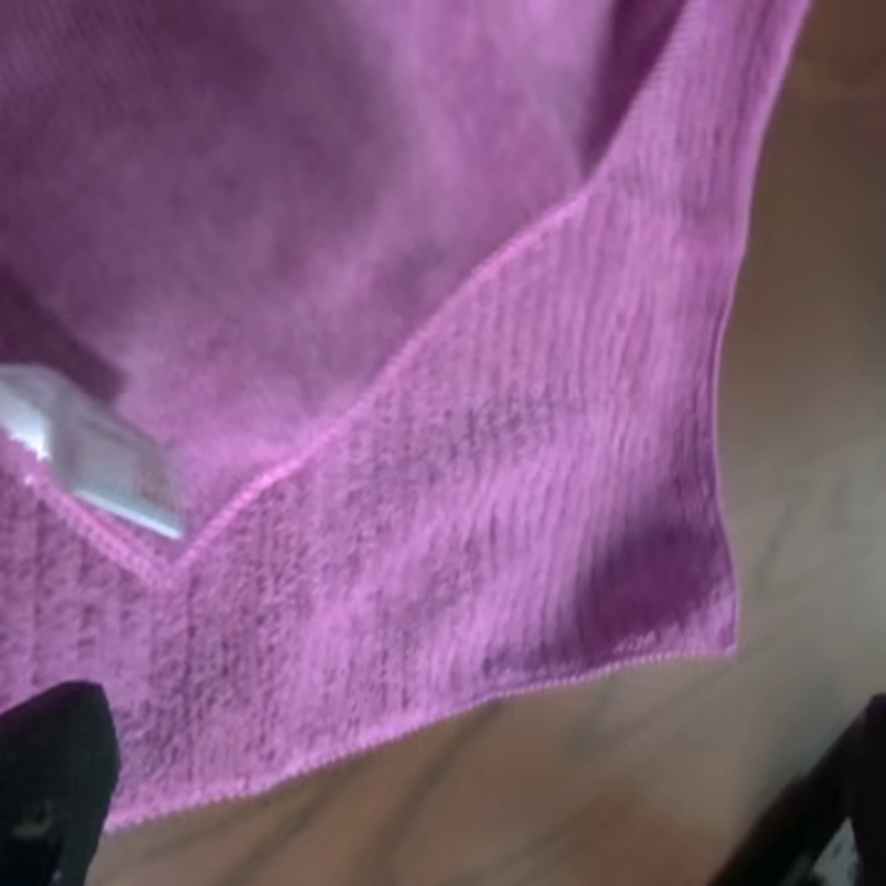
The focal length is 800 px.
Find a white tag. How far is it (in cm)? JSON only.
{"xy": [111, 471], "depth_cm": 13.6}
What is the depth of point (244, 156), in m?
0.153
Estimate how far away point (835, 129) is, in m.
0.350
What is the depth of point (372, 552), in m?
0.188
